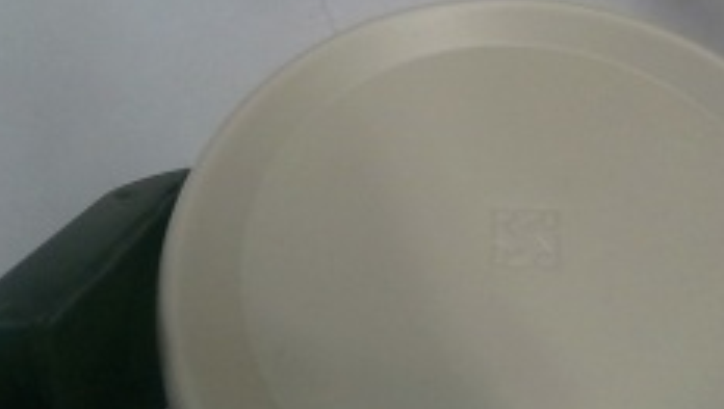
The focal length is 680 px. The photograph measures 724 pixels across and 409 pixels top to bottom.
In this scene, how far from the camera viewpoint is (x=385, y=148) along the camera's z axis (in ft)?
0.257

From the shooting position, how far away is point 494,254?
0.071m

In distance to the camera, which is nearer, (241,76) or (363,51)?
(363,51)

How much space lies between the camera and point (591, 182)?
2.90 inches

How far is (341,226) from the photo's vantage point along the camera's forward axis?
7.4 centimetres

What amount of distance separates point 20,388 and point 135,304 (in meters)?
0.015

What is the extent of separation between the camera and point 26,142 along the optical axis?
11.9 centimetres

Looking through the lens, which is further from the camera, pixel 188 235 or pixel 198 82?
pixel 198 82

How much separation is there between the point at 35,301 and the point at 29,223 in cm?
5.2

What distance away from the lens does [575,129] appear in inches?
3.04

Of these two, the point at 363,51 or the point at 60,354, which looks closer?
the point at 60,354

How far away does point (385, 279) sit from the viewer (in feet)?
0.231

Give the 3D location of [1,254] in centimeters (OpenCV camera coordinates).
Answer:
(-5.4, 0.7, 11.1)

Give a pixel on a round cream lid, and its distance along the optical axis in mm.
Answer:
[535, 270], 69 mm

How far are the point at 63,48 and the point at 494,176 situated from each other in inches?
3.50

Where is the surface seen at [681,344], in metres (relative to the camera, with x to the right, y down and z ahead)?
(0.031, 0.014, 0.064)

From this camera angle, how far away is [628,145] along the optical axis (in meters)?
0.075

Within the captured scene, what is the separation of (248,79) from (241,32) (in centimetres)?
1.1
